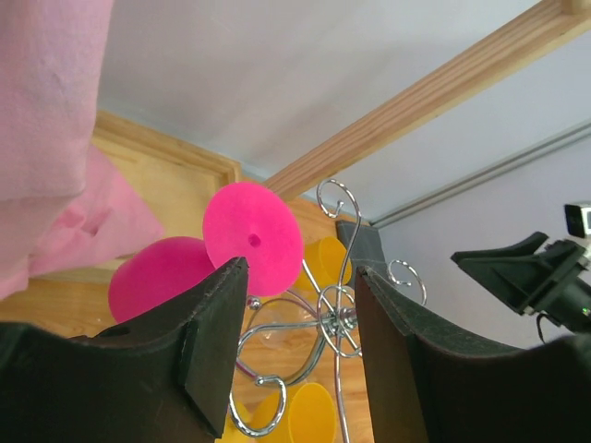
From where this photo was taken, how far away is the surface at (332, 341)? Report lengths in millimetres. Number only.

298

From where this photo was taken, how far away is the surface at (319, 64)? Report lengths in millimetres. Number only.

561

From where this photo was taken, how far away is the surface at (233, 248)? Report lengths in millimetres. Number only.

216

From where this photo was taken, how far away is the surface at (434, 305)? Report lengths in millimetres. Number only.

961

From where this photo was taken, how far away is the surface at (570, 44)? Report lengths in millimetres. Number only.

600

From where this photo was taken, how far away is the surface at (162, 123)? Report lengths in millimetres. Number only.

625

